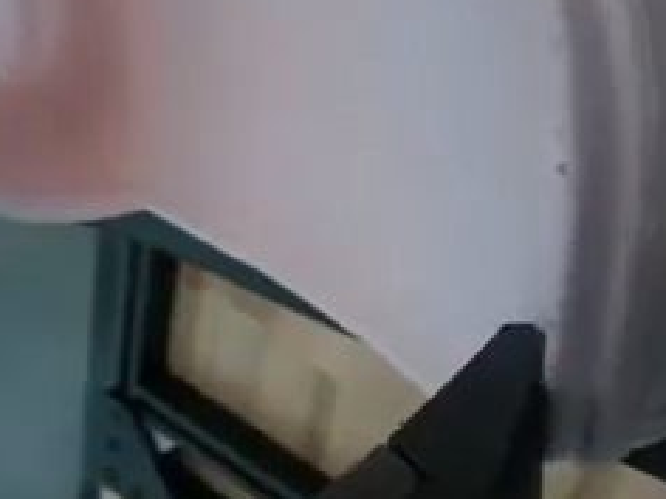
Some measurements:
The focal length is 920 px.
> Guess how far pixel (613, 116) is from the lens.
8.3 cm.
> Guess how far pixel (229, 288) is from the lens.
47.0 cm.
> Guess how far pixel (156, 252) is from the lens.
47.9 cm.
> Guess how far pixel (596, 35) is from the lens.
8.3 cm.
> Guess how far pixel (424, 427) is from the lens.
7.9 cm.
